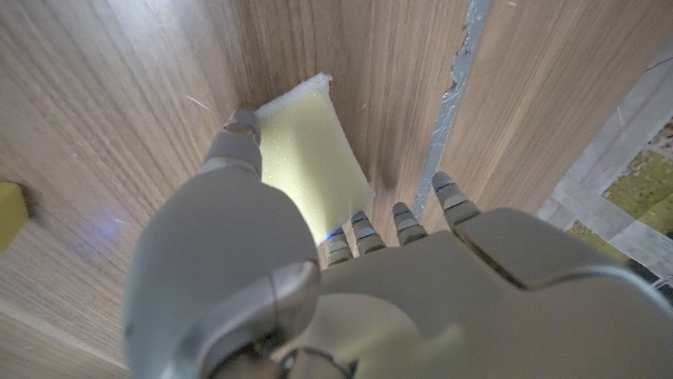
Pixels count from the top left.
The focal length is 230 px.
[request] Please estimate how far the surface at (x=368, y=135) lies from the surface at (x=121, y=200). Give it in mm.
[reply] 175
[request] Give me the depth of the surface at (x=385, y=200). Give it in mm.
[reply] 243
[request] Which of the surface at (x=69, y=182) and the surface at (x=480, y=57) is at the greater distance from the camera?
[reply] surface at (x=480, y=57)
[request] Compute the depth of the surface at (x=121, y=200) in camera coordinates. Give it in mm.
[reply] 150
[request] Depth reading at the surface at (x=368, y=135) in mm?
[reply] 186
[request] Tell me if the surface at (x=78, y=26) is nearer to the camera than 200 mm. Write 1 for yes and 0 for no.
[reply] 1
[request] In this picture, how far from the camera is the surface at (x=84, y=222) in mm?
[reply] 151
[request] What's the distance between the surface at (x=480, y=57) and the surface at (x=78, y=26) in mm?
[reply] 236
